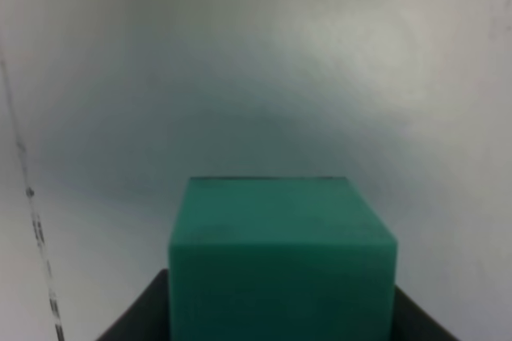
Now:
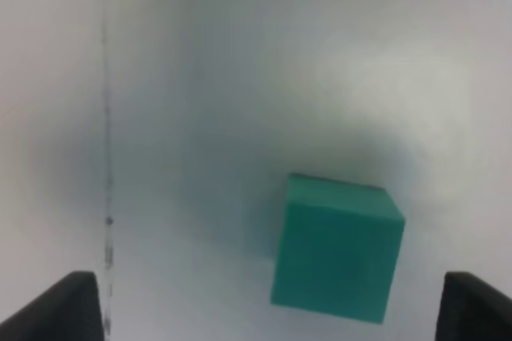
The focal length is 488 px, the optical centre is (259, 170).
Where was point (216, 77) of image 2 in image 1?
[104, 13]
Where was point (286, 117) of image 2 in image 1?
[199, 49]
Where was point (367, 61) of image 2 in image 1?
out of view
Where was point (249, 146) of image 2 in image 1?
[164, 92]
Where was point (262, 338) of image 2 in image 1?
hidden
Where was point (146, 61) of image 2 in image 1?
[15, 7]
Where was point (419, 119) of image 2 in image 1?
[355, 24]
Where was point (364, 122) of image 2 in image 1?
[292, 39]
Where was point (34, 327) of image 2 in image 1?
on the gripper
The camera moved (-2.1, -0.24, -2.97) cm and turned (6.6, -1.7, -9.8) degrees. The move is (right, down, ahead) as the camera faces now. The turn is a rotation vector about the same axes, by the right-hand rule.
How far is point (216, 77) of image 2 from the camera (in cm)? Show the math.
Match in image 1: (104, 13)
Lens distortion: small
Without the rotation = (104, 13) rotated by (-6.6, 1.7, 9.8) degrees = (147, 52)
Disparity in x = 147 - 216 = -69 px
Pixels from centre = 147 - 259 = -112 px
Depth = (focal length * move right - pixels from centre * move ahead) / disparity = (488 * (-2.1) - (-112) * (-2.97)) / (-69) = (-1024.8 - 332.64) / (-69) = -1357.44 / (-69) = 19.7 cm
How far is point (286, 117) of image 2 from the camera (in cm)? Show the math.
Match in image 1: (199, 49)
Lens distortion: small
Without the rotation = (199, 49) rotated by (-6.6, 1.7, 9.8) degrees = (231, 100)
Disparity in x = 231 - 286 = -55 px
Pixels from centre = 231 - 259 = -28 px
Depth = (focal length * move right - pixels from centre * move ahead) / disparity = (488 * (-2.1) - (-28) * (-2.97)) / (-55) = (-1024.8 - 83.16) / (-55) = -1107.96 / (-55) = 20.1 cm
